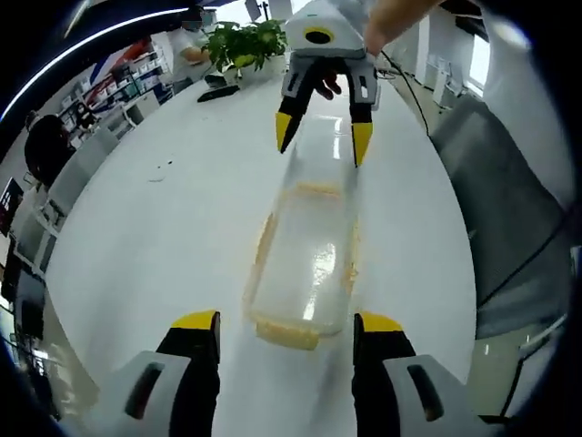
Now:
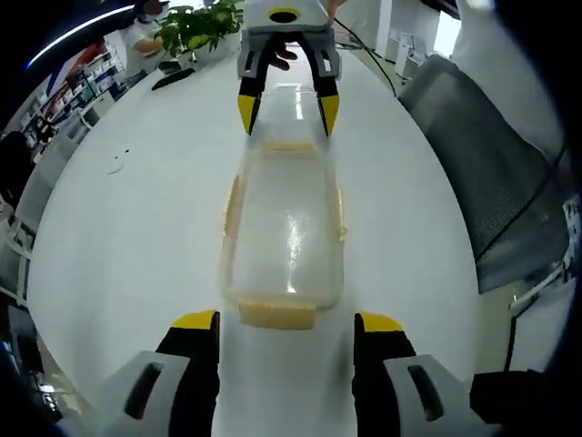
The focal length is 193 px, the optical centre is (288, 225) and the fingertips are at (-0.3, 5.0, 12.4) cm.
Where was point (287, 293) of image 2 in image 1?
[298, 318]
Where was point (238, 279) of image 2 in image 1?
[260, 302]
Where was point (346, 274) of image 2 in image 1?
[351, 309]
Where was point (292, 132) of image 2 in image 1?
[326, 172]
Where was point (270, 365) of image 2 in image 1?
[274, 376]
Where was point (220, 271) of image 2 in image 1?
[246, 294]
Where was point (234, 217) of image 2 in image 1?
[264, 250]
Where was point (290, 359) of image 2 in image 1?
[292, 373]
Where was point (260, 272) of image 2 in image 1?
[279, 298]
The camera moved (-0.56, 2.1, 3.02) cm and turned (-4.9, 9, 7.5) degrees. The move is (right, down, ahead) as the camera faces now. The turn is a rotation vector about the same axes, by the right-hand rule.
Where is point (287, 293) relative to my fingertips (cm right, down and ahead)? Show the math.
Match in image 1: (298, 318)
Lens distortion: small
Without the rotation = (298, 318) rotated by (4.9, -9, -7.5) degrees = (278, 298)
Parallax in x = 278 − 287 = -9 px, too small to triangulate
Estimated depth ≈ 16.0 cm
Right of the camera ≈ -0.1 cm
Down from the camera ≈ 5.8 cm
From the fingertips = (right, down, depth) − fingertips = (-0.1, 5.8, 16.0) − (-0.3, 5.0, 12.4) = (0.2, 0.8, 3.6) cm
Between the fingers? no
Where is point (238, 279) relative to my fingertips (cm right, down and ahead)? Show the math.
Match in image 1: (260, 302)
Lens distortion: too large to triangulate
Estimated depth ≈ 16.6 cm
Right of the camera ≈ -4.5 cm
Down from the camera ≈ 4.9 cm
From the fingertips = (right, down, depth) − fingertips = (-4.5, 4.9, 16.6) − (-0.3, 5.0, 12.4) = (-4.2, -0.1, 4.2) cm
Between the fingers? no
